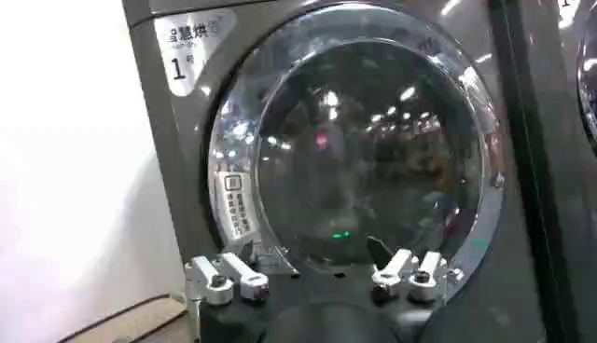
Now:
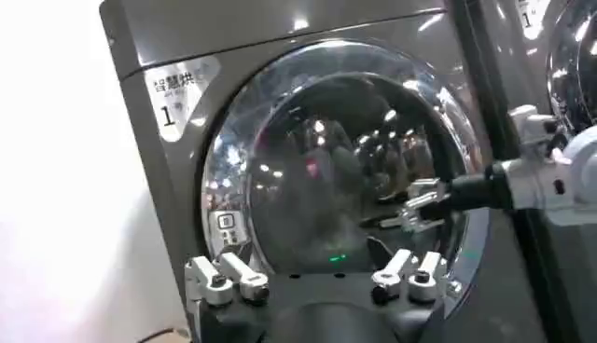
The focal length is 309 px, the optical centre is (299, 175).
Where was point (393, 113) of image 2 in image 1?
[411, 90]
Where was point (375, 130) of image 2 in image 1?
[390, 109]
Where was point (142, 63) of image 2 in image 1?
[153, 11]
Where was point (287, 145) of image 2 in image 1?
[298, 115]
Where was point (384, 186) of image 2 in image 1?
[394, 167]
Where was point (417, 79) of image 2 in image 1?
[442, 53]
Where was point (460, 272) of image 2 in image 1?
[464, 260]
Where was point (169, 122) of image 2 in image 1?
[179, 76]
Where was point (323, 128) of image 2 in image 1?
[335, 100]
